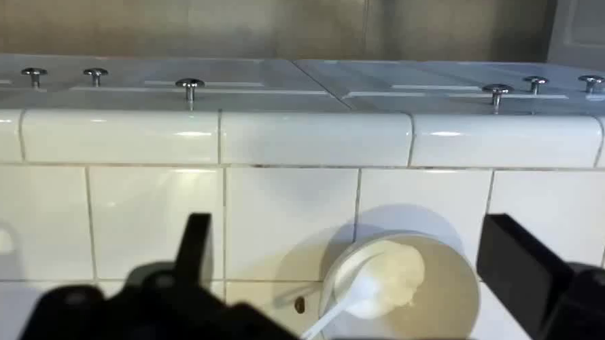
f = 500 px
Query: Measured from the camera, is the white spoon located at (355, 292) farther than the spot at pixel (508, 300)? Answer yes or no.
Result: yes
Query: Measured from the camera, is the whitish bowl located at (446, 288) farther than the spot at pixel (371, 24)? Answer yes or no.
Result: no
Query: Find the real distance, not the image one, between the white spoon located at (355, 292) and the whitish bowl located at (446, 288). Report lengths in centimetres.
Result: 8 cm
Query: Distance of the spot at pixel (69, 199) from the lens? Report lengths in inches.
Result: 16 in
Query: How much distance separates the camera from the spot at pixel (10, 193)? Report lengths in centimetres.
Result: 39 cm
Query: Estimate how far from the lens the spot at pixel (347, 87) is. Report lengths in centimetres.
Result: 50 cm
